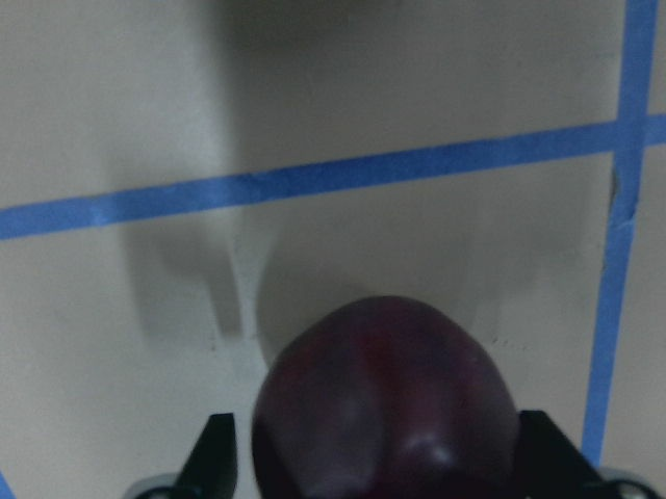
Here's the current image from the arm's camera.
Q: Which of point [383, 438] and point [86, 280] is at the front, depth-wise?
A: point [383, 438]
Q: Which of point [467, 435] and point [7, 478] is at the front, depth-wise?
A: point [467, 435]
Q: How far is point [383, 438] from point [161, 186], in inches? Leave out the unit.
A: 3.6
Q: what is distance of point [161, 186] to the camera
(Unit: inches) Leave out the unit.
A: 5.5
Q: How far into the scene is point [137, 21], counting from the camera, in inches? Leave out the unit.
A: 4.8
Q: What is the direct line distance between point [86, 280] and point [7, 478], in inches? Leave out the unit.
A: 3.6
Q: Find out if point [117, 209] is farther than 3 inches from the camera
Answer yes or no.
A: Yes.
